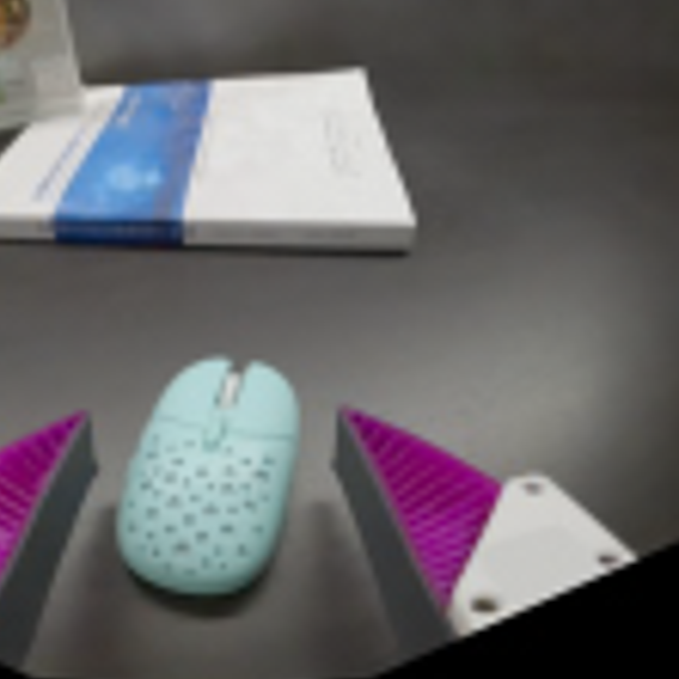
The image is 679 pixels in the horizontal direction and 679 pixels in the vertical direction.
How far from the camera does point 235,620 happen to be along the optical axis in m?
0.174

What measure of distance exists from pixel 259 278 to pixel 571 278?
204mm

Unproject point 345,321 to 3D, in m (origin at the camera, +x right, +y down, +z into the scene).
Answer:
(0.003, -0.010, 0.288)

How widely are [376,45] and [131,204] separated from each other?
0.371 meters

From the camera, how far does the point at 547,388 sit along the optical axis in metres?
0.267

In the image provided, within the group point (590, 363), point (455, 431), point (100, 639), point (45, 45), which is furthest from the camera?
point (45, 45)

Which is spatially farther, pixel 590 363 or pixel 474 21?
pixel 474 21

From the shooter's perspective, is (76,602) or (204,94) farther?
(204,94)

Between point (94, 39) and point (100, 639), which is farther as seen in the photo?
point (94, 39)

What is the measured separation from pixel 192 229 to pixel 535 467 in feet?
0.767

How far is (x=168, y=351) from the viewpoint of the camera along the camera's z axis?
25.8 cm

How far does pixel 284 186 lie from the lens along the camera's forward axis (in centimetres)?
33.5

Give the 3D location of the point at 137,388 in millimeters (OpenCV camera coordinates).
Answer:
(-93, 25, 240)

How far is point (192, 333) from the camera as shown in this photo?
0.883ft

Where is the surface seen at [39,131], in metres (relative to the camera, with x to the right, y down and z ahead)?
(-0.241, -0.164, 0.361)

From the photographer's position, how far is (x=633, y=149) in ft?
1.625

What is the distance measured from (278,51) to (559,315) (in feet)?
1.287

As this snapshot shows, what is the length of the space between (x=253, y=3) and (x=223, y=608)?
51.1 cm

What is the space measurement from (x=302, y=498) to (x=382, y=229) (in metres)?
0.174

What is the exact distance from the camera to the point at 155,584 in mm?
169

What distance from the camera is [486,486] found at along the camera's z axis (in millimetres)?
121

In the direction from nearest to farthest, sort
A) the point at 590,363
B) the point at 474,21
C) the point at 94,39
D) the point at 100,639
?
the point at 100,639, the point at 590,363, the point at 94,39, the point at 474,21

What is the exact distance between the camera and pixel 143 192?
1.027ft
